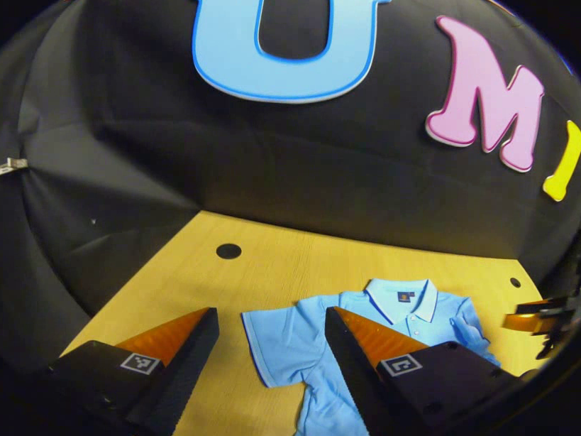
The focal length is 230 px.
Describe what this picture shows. A gripper with black and orange fingers is over a light wood table where a light blue polo shirt lies, with large colorful letters on a black backdrop behind it.
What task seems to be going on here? Probably folding or arranging a shirt.
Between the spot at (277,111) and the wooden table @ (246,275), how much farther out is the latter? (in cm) about 9.4 centimetres
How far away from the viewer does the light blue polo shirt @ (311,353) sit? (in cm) about 27.2 centimetres
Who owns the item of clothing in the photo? Can't tell from the photo.
